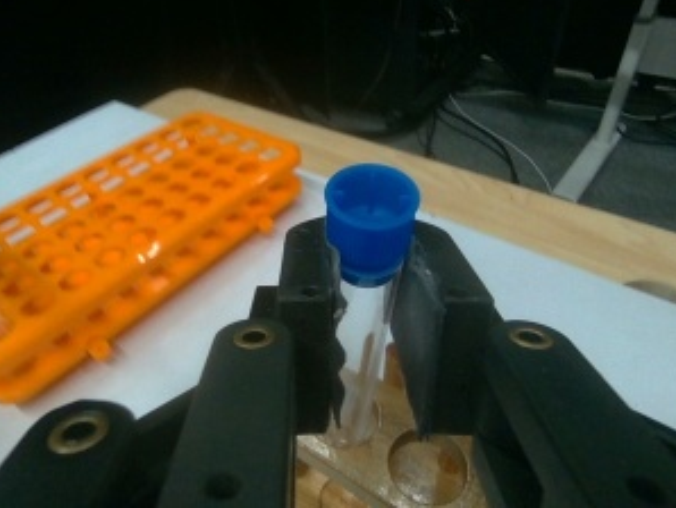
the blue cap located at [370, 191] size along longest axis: 2cm
